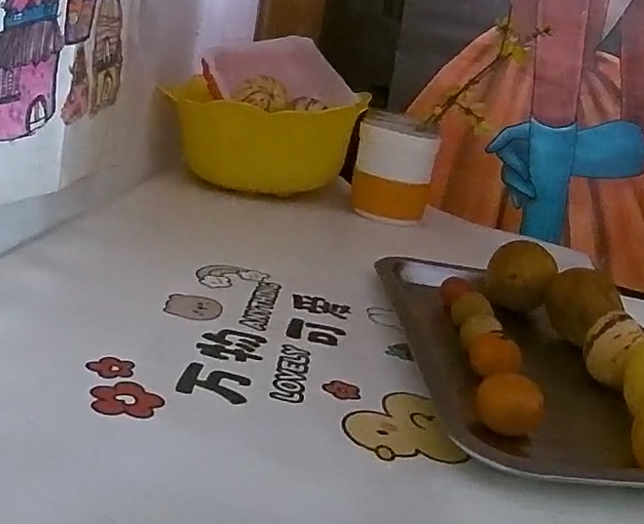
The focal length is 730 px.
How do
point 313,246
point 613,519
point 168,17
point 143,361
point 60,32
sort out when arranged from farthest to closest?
1. point 168,17
2. point 313,246
3. point 60,32
4. point 143,361
5. point 613,519

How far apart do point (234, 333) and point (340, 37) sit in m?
0.760

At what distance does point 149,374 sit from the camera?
0.318 meters

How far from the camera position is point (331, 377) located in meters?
0.357

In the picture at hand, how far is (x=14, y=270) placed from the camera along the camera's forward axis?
15.98 inches

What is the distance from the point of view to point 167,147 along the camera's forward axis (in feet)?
2.543

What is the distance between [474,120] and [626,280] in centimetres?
35.2

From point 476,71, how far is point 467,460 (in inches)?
33.02

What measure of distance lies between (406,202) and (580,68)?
1.588 feet

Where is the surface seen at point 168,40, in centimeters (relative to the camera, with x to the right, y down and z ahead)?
(-15.3, -23.6, 72.3)

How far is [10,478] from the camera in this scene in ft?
0.716

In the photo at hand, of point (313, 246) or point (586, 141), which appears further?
point (586, 141)

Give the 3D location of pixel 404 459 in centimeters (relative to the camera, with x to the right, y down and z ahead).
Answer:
(3.6, 8.0, 29.1)

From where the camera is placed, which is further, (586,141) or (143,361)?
(586,141)

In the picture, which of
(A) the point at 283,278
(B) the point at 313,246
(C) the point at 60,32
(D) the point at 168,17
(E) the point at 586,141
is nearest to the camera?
(C) the point at 60,32

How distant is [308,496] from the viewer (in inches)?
9.85

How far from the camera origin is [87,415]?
0.883 ft

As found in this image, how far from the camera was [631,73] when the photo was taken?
1012 millimetres

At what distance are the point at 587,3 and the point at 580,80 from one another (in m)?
0.120

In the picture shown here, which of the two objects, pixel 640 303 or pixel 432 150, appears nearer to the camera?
pixel 640 303

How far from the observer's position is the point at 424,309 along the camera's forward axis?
49.1 cm

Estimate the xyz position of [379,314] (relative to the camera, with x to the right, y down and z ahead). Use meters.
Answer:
(0.037, 0.033, 0.462)

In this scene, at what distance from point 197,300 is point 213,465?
17.8 centimetres
